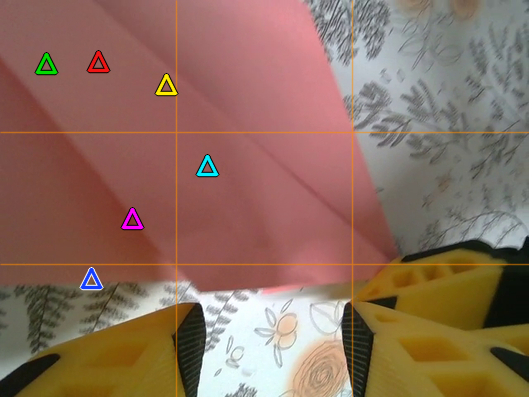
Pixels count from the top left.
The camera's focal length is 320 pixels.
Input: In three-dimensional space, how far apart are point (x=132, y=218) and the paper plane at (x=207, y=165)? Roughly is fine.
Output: The distance is about 3 cm.
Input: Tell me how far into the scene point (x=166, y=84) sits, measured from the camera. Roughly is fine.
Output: It's 9 cm away.
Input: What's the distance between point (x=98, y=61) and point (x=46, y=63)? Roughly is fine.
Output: ~1 cm
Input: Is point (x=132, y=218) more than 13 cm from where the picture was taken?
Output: No.
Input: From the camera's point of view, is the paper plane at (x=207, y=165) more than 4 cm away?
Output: Yes.
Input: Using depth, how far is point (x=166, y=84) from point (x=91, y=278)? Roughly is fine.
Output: 6 cm
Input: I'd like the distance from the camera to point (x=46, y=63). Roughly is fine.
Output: That's 8 cm.
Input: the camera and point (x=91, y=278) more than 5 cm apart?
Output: Yes.
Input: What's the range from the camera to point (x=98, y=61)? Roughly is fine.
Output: The depth is 8 cm.
